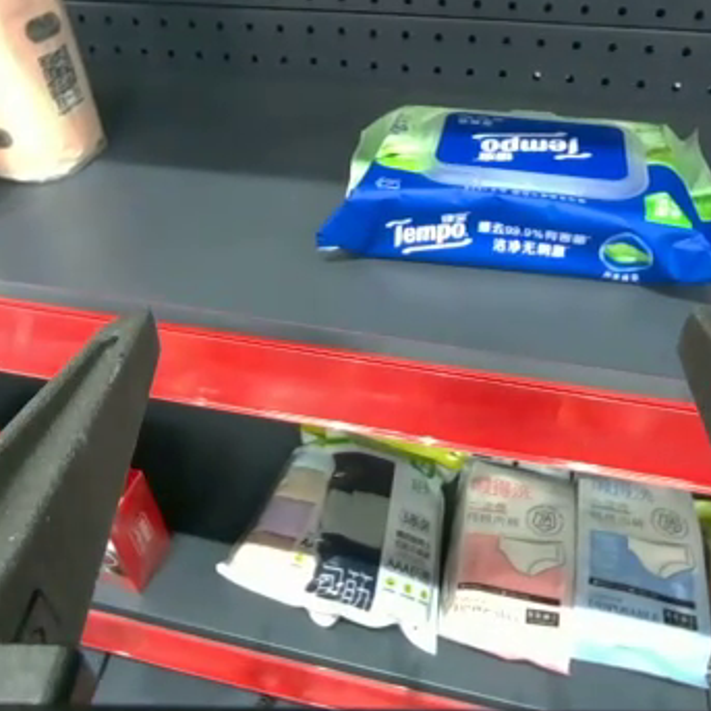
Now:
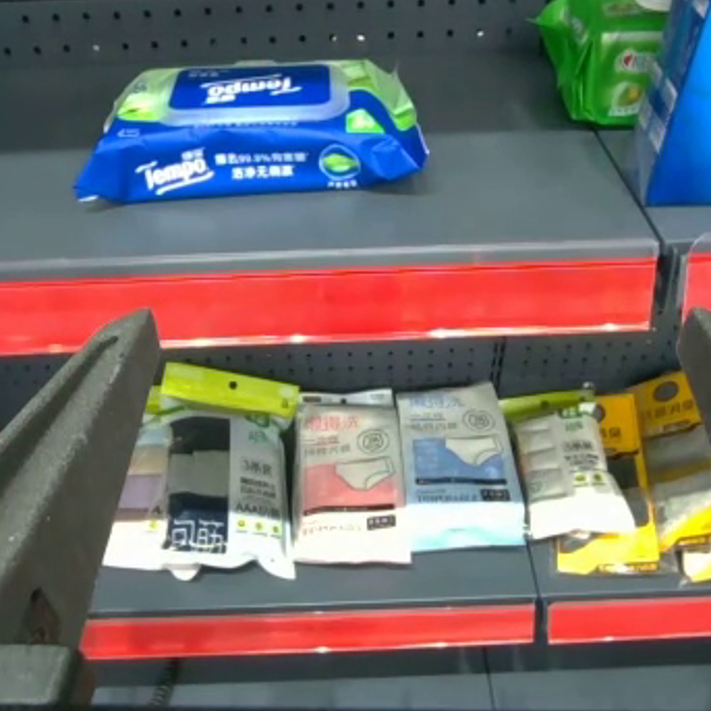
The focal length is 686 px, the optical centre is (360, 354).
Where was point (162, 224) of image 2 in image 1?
[400, 290]
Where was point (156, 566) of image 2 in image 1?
[294, 604]
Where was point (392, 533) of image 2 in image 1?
[553, 634]
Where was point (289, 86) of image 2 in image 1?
[576, 150]
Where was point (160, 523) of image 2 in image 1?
[307, 559]
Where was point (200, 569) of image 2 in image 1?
[338, 618]
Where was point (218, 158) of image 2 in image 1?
[482, 225]
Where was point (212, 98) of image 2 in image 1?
[486, 154]
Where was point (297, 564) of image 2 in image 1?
[441, 640]
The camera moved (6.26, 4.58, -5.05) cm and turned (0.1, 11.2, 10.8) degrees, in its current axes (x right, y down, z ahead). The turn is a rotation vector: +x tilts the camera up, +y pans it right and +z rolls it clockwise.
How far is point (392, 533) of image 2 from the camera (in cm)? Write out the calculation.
Match in image 1: (553, 634)
Lens distortion: small
With the camera's turn undone = (553, 634) rotated by (-0.1, -11.2, -10.8) degrees = (461, 597)
Disparity in x = 461 − 392 = 69 px
Pixels from centre = 461 − 360 = 101 px
Depth = (focal length × move right − pixels from centre × move ahead) / disparity = (686 × 6.26 − 101 × (-5.05)) / 69 = (4294.36 − (-510.05)) / 69 = 4804.41 / 69 = 69.6 cm
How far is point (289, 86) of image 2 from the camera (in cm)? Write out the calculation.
Match in image 1: (576, 150)
Lens distortion: small
With the camera's turn undone = (576, 150) rotated by (-0.1, -11.2, -10.8) degrees = (396, 135)
Disparity in x = 396 − 289 = 107 px
Pixels from centre = 396 − 360 = 36 px
Depth = (focal length × move right − pixels from centre × move ahead) / disparity = (686 × 6.26 − 36 × (-5.05)) / 107 = (4294.36 − (-181.8)) / 107 = 4476.16 / 107 = 41.8 cm
